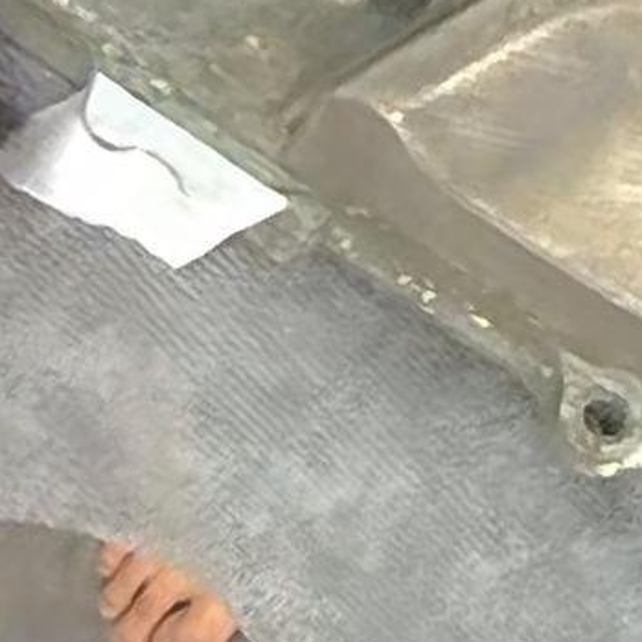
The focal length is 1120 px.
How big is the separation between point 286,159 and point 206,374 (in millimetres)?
45

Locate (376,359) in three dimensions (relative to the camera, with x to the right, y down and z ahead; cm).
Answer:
(1.1, 0.7, 21.0)

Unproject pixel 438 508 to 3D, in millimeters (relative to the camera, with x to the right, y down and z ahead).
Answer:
(22, 35, 213)

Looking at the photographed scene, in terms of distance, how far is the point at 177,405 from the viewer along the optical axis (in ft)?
0.697

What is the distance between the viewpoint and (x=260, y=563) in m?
0.227

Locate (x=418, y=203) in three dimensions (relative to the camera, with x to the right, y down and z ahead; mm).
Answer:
(15, -19, 175)

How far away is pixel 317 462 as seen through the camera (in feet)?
0.694

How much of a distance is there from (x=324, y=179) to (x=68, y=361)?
0.066 m

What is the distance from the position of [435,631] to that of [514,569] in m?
0.022

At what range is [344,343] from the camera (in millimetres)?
207

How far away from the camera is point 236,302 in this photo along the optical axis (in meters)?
0.204

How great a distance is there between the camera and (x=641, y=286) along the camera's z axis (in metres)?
0.164

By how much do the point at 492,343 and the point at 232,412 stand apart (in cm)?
5.0

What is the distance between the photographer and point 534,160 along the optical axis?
16.6 centimetres

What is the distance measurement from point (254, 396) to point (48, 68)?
2.80 inches

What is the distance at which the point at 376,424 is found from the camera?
21.0cm

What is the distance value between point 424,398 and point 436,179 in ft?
0.185

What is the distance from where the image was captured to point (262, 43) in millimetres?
193
